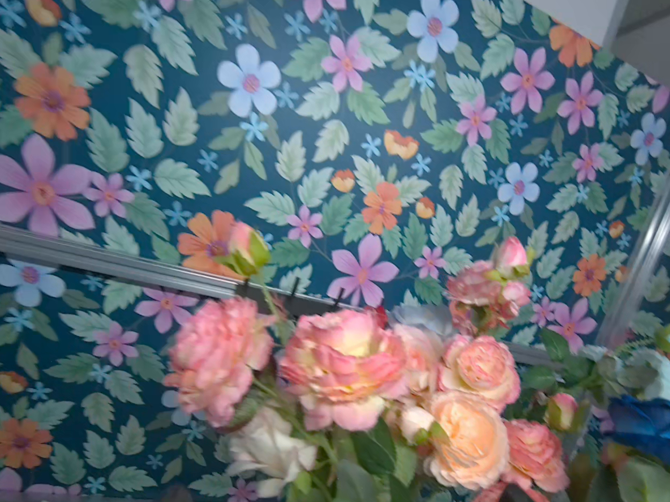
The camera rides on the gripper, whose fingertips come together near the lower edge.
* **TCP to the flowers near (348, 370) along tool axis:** 88 mm
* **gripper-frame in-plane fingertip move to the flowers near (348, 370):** 1 mm left; 27 mm down
